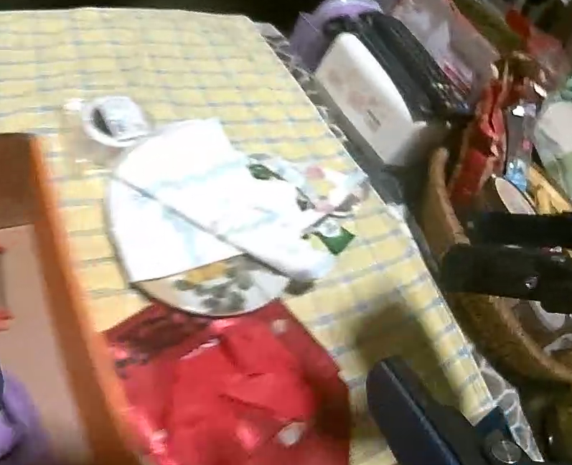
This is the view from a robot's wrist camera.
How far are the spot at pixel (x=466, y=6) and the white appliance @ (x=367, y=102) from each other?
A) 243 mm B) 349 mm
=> A
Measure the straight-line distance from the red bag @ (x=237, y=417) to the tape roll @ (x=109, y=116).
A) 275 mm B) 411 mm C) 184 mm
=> A
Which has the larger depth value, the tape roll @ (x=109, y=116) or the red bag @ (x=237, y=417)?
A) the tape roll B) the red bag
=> A
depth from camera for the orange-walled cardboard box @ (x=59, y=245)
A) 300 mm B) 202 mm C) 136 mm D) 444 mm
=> B
